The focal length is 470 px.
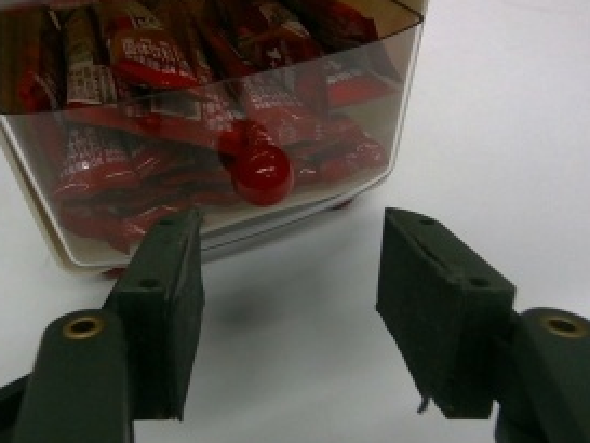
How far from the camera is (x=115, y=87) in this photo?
0.425ft

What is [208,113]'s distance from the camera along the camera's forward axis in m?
0.13

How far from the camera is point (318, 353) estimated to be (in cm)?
15.2

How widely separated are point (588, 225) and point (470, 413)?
14.5 cm

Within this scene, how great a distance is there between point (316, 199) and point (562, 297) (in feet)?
0.30

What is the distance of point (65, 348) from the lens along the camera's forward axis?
0.206 feet

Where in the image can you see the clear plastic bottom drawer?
(208, 115)

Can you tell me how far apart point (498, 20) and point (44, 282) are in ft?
1.08

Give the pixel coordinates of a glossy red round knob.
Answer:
(260,171)

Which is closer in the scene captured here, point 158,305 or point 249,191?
point 158,305

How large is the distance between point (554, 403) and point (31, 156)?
0.12 m

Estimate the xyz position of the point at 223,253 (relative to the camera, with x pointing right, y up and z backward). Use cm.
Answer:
(-2.8, -1.3, -18.1)

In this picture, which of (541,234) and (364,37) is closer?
(364,37)

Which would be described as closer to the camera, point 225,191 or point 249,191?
point 249,191

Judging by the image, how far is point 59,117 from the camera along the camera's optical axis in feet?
0.38

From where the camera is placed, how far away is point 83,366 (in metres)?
0.06

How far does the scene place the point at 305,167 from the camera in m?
0.16

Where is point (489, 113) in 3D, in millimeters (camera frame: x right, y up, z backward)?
(100, 56, -251)

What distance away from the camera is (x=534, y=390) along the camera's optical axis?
0.212 ft
